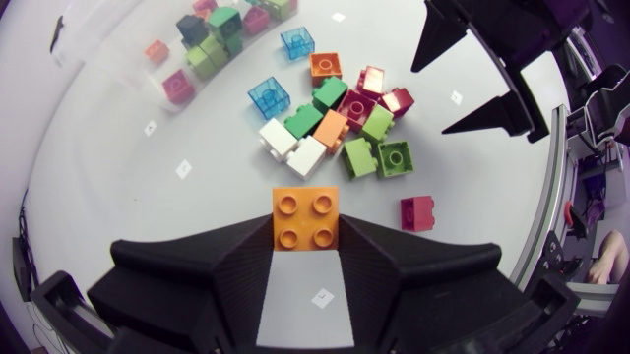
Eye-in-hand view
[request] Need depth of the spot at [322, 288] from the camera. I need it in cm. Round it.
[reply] Approximately 19 cm.
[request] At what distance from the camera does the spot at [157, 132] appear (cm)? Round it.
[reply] Approximately 23 cm.
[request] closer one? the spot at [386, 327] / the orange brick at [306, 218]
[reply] The spot at [386, 327].
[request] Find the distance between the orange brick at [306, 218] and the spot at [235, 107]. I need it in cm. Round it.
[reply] Approximately 17 cm.
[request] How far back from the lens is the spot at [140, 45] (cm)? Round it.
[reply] Approximately 13 cm.
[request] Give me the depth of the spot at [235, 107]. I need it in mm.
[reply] Approximately 235 mm.
